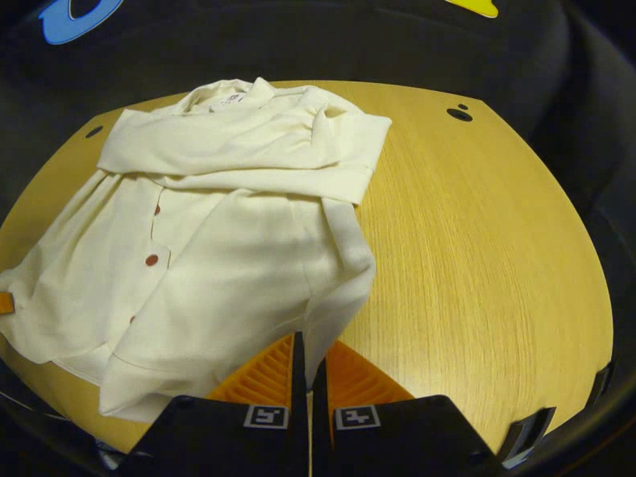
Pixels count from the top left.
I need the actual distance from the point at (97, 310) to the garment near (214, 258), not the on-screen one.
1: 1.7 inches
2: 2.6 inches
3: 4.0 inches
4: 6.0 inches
4

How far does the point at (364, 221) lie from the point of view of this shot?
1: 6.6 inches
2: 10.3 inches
2

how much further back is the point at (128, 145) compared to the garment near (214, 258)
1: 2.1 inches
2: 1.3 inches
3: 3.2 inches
1

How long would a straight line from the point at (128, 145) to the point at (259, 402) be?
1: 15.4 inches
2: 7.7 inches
1

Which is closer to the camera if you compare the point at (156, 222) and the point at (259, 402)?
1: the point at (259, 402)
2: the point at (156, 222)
1

